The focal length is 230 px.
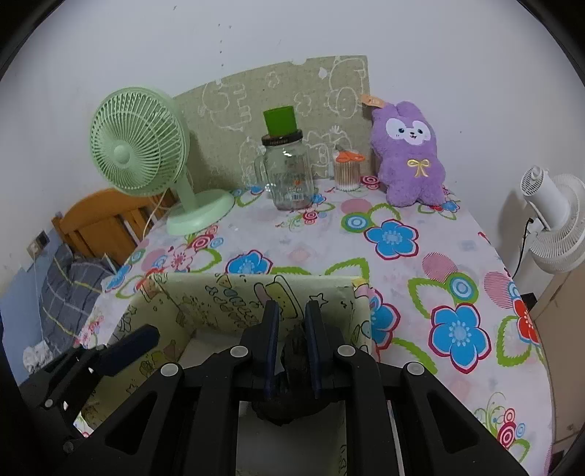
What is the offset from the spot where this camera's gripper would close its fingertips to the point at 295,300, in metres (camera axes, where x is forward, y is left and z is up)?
(0.032, -0.003, 0.000)

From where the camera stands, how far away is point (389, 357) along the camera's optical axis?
0.184 metres

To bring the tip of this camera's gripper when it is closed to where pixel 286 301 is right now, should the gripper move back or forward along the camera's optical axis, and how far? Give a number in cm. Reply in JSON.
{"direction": "forward", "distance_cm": 3.5}

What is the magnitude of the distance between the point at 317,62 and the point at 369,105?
140 millimetres

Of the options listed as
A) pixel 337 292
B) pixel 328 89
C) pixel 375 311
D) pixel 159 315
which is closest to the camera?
pixel 337 292

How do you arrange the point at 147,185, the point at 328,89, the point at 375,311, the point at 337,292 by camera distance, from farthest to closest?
the point at 328,89 → the point at 147,185 → the point at 375,311 → the point at 337,292

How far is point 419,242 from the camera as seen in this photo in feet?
0.952

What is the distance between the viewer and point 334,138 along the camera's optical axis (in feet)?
1.465

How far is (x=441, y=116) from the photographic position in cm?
35.4

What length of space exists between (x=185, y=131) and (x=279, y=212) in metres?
0.226

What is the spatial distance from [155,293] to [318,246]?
22.7 cm

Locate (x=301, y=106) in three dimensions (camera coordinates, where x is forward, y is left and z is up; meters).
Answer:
(0.408, -0.024, 0.307)

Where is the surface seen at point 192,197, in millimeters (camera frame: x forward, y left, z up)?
(457, 217, 117)

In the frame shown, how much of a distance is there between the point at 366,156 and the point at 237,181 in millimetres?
322

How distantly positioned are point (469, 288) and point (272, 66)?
0.521 meters

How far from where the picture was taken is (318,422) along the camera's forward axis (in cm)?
14.6

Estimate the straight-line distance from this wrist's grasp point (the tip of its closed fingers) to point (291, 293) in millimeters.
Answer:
31

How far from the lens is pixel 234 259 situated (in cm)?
34.1

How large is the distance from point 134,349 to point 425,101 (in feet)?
1.991

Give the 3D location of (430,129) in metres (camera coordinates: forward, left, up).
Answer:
(0.327, -0.271, 0.234)

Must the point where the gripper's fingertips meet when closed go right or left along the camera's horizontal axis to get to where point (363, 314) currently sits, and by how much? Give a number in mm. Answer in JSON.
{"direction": "right", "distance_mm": 41}

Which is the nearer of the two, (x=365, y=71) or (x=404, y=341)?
(x=404, y=341)

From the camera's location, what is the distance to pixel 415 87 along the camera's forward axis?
32.9 centimetres

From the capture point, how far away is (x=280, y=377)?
0.126 m

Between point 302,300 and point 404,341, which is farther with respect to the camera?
point 404,341

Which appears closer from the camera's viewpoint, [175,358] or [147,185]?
[175,358]

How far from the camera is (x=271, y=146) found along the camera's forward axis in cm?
34.4
